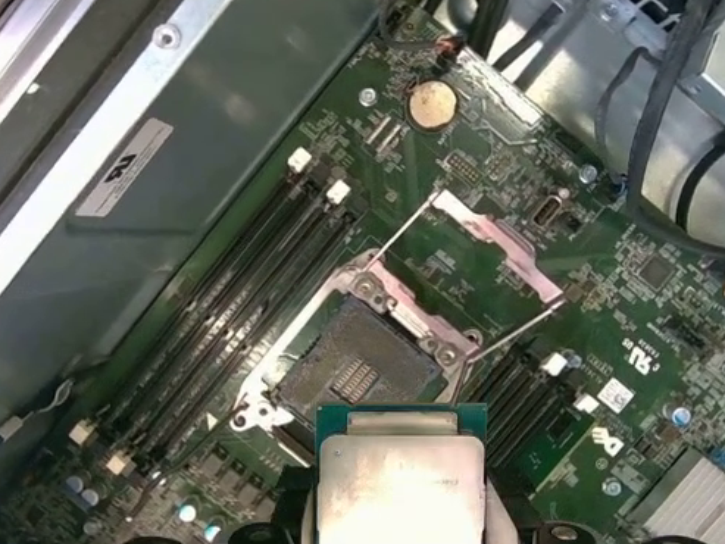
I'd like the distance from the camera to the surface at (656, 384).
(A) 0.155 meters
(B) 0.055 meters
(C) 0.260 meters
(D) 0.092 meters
C
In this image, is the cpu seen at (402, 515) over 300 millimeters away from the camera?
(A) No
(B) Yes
A
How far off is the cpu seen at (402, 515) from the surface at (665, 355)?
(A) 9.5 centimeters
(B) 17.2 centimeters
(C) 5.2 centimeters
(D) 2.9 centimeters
B
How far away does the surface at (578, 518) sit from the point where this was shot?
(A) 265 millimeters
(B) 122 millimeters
A
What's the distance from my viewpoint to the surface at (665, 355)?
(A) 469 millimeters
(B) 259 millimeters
B
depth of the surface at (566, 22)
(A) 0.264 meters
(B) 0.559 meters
A
